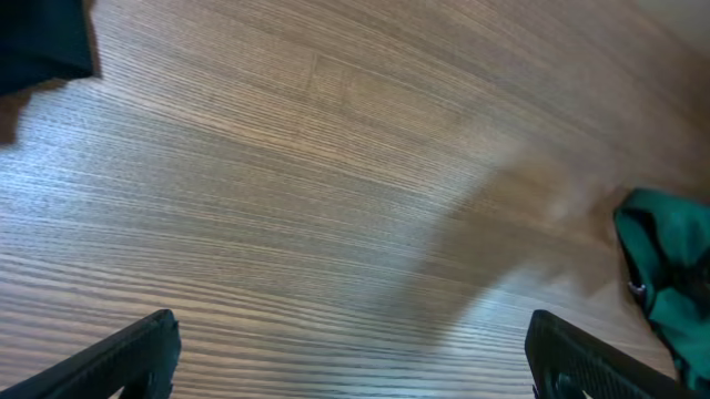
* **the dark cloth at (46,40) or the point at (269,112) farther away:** The point at (269,112)
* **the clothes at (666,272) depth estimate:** 483 mm
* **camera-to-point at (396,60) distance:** 369 mm
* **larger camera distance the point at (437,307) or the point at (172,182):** The point at (437,307)
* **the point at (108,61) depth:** 266 mm
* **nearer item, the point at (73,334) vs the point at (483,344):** The point at (73,334)
